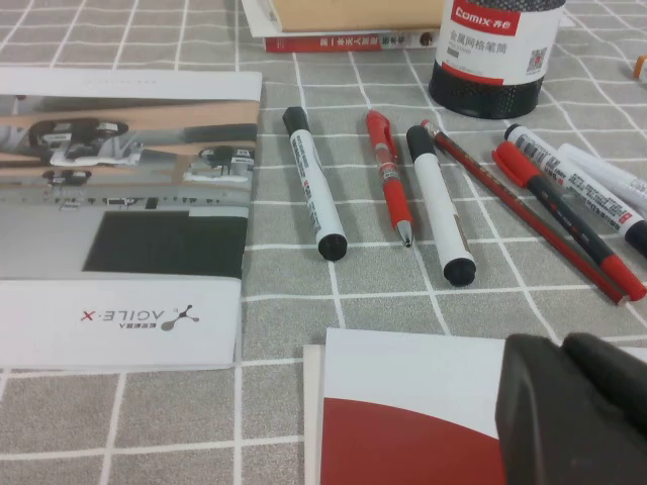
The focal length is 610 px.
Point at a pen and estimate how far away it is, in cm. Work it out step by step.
Position in the image: (314, 182)
Edges: (303, 186), (326, 180)
Size in pixels = √((326 − 303)² + (186 − 180)²) = 24 px
Actual size ≈ 1.4 cm
Depth = focal length × actual size ÷ size in pixels = 610 × 1.4 ÷ 24 = 35.6 cm
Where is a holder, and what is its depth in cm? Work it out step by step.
Position in the image: (495, 52)
Edges: (438, 43), (546, 64)
Size in pixels = √((546 − 438)² + (64 − 43)²) = 110 px
Actual size ≈ 7.6 cm
Depth = focal length × actual size ÷ size in pixels = 610 × 7.6 ÷ 110 = 42.1 cm
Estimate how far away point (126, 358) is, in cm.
26.4
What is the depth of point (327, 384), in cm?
25.5
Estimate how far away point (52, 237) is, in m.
0.32
